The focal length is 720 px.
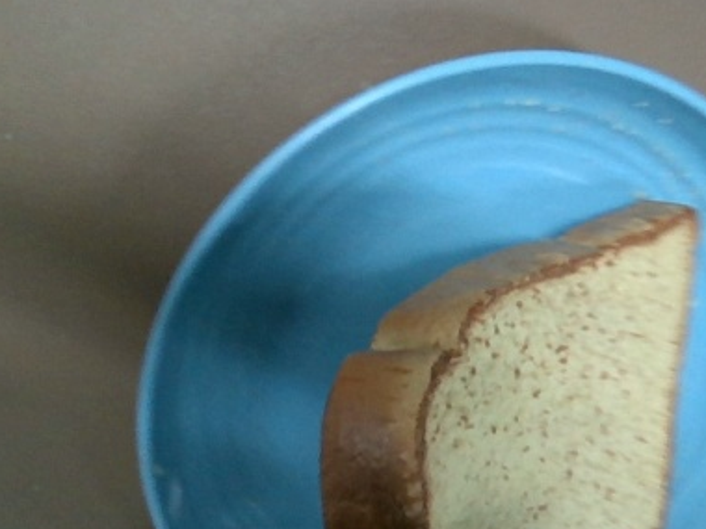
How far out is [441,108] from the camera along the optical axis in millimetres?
187

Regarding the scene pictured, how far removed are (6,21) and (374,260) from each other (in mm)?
101

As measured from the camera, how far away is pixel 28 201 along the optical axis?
187 millimetres

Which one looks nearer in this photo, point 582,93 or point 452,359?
point 452,359

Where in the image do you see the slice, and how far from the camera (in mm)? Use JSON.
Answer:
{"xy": [558, 405], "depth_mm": 170}

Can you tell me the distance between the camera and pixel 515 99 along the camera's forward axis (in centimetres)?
18.7

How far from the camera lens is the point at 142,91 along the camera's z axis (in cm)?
18.4

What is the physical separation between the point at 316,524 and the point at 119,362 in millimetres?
76

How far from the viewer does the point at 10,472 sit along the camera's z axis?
208mm

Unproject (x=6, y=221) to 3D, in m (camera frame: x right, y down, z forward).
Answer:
(-0.084, -0.010, 0.188)

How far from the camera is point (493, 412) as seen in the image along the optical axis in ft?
0.523

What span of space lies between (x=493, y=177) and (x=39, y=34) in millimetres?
113

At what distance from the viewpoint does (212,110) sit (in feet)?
0.614

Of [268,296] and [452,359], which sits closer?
[452,359]

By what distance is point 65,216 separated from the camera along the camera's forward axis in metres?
0.189

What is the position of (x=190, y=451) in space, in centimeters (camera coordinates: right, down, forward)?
(-4.5, 5.3, 20.6)

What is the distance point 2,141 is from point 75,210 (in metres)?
0.022

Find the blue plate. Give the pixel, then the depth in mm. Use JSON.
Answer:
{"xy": [307, 294], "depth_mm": 198}

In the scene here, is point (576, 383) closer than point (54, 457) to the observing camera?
Yes
